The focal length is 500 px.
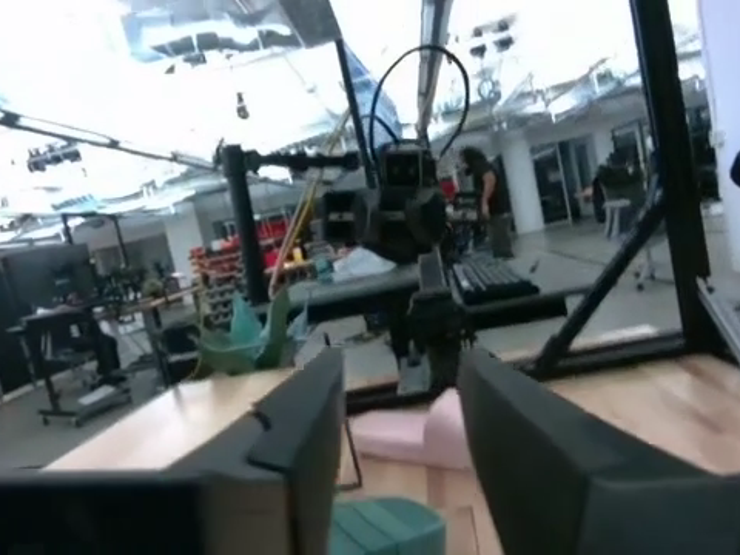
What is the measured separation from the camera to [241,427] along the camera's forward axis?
6.8cm

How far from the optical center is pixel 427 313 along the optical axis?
743mm

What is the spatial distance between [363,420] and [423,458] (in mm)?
138

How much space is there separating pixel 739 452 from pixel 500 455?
57.9cm

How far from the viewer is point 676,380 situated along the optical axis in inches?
27.51

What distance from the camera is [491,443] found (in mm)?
86

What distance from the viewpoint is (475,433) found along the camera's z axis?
0.309 feet

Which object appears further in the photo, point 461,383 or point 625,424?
point 625,424

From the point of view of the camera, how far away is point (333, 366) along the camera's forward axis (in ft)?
0.315

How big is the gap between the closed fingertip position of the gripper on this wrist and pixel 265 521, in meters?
0.065

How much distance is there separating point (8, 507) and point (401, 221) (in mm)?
526

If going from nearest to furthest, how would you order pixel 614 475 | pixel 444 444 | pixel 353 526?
pixel 614 475 < pixel 353 526 < pixel 444 444

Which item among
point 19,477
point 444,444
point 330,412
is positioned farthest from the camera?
point 444,444

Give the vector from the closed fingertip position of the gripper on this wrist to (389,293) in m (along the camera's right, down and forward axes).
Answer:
(0.044, 0.024, 1.259)

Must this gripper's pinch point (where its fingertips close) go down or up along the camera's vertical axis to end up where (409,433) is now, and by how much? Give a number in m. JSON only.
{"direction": "down", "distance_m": 0.185}

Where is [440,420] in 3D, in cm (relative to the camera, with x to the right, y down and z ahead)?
(8.5, 17.3, 60.7)

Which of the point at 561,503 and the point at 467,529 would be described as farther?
the point at 467,529

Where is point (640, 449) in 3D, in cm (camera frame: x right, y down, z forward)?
(3.5, 2.2, 6.4)

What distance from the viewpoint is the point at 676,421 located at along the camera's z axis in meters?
0.595

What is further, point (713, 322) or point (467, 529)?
point (713, 322)

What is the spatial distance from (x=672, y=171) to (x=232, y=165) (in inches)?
32.40

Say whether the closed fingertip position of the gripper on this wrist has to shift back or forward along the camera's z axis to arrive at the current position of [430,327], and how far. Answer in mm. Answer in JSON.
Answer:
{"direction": "forward", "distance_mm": 639}

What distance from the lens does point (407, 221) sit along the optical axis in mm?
554

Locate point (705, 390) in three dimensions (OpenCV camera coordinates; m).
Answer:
(0.432, 0.146, 0.648)

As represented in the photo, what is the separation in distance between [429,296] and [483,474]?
0.639 meters

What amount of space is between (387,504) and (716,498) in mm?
473

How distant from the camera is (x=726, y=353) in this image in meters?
0.737
